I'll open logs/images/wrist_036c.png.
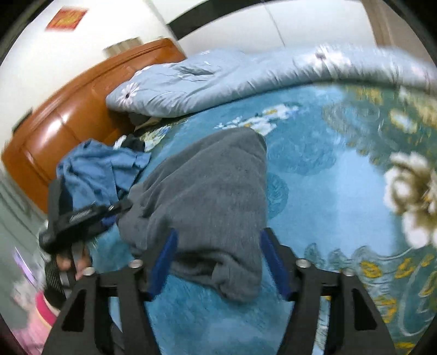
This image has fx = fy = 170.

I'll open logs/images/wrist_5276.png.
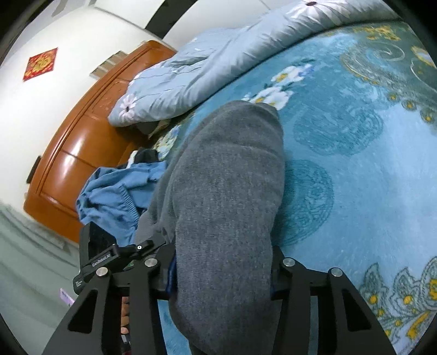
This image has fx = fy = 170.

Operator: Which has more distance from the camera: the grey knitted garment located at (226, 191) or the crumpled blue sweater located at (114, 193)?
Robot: the crumpled blue sweater
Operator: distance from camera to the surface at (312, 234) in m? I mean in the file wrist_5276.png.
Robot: 0.127m
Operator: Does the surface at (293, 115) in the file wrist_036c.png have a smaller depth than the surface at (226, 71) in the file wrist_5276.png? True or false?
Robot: true
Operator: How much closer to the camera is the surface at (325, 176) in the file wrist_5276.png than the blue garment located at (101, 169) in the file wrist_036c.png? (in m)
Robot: 0.249m
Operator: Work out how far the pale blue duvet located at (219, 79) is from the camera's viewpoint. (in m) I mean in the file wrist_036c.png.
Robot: 0.627m
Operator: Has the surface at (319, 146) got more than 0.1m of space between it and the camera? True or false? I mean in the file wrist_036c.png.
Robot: true
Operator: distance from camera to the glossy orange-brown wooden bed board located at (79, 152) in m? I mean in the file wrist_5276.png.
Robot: 0.655m
